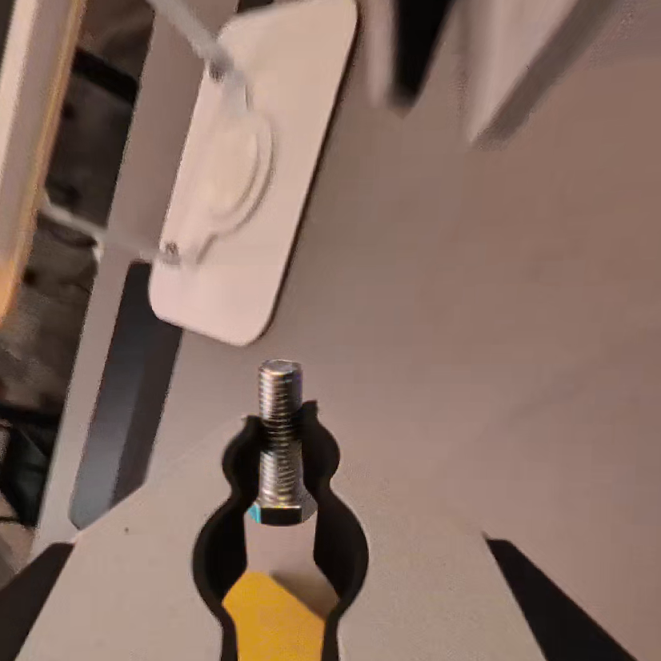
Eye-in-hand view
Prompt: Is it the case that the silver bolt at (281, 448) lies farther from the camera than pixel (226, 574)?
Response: Yes

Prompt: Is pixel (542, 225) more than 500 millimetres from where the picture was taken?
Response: No

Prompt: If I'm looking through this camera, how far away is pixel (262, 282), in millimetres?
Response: 457 millimetres

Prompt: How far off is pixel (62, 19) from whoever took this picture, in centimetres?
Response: 36.6 centimetres

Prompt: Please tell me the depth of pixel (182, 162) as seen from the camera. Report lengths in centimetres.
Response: 56.7 centimetres

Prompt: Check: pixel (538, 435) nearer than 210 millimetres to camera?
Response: No

